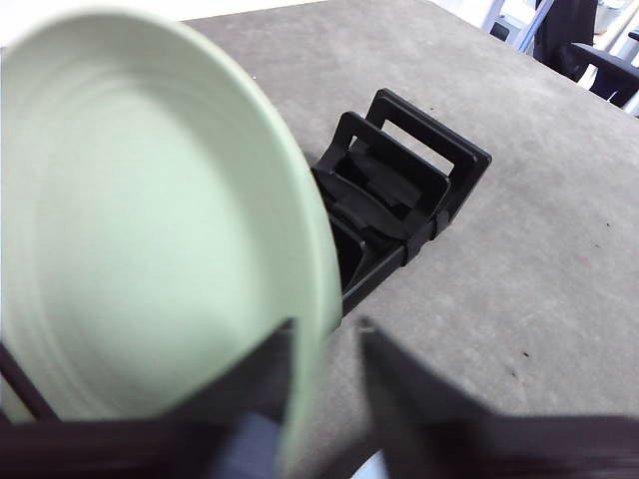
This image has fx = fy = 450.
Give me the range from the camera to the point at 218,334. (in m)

About 0.177 m.

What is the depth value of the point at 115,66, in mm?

178 mm, roughly.

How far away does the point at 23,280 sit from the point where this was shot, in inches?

Roughly 8.6 in.

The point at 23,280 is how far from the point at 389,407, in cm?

Straight line: 20.2 cm.

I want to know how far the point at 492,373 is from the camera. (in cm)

I'd estimate 32.6 cm.

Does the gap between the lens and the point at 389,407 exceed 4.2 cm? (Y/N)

Y

